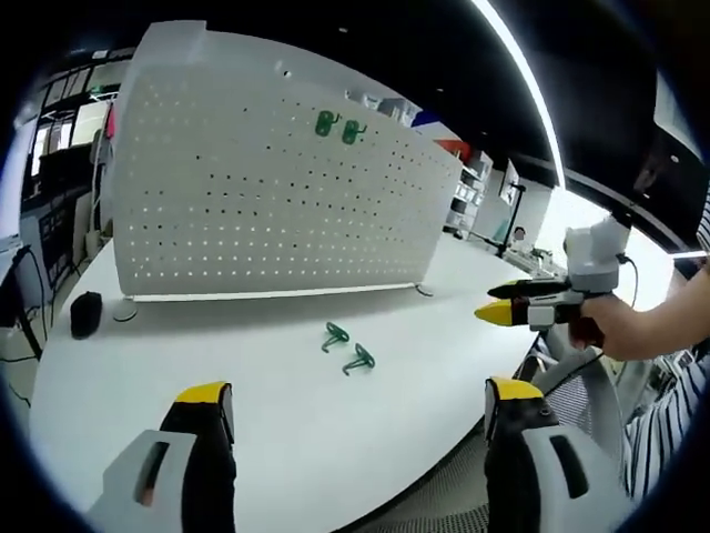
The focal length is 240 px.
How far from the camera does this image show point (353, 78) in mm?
2278

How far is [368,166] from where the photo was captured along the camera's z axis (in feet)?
1.29

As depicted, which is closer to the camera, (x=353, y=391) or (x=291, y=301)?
(x=353, y=391)

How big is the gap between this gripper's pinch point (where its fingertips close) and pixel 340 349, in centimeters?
22.5

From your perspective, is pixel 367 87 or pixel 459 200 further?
pixel 459 200

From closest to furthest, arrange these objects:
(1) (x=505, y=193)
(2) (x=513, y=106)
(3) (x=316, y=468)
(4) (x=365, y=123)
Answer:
1. (3) (x=316, y=468)
2. (4) (x=365, y=123)
3. (1) (x=505, y=193)
4. (2) (x=513, y=106)

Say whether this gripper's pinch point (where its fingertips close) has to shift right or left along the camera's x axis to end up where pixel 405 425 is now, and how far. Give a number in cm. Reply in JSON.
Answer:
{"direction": "right", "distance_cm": 6.0}

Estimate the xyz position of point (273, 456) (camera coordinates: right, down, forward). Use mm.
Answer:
(-79, 174, 162)

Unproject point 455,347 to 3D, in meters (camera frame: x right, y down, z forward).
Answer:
(0.191, 0.144, 0.415)

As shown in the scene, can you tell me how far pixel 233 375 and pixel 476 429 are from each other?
1.099 ft

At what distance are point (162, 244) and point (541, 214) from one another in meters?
6.02

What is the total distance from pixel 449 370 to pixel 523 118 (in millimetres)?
3958

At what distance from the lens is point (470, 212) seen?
395.2 centimetres

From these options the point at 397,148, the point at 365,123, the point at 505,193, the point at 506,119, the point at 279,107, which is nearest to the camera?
the point at 279,107

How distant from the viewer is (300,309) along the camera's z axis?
1.329 ft

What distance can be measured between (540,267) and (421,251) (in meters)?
3.11

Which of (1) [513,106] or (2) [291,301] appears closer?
(2) [291,301]

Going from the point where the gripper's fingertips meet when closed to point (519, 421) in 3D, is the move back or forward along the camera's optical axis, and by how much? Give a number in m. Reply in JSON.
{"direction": "back", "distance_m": 0.065}

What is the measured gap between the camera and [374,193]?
430 millimetres

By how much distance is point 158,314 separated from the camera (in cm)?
26.2

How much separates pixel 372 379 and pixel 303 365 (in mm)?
95

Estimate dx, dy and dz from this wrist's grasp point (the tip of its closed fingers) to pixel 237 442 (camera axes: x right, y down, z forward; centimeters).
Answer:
(-11.3, 11.3, 3.7)

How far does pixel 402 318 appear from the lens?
0.47 metres

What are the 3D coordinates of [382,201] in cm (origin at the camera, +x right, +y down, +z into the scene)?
(4.9, -14.1, 44.9)

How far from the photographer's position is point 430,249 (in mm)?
611

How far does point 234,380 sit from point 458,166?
0.64 meters

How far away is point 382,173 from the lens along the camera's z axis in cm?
41.7
